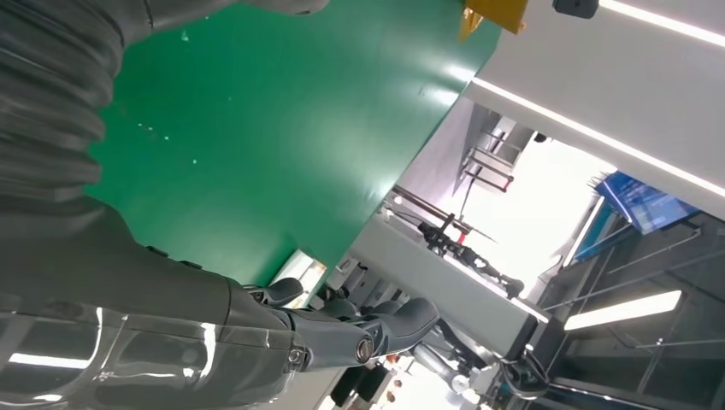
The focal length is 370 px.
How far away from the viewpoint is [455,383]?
5.923 feet

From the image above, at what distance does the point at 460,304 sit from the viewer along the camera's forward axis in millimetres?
1624
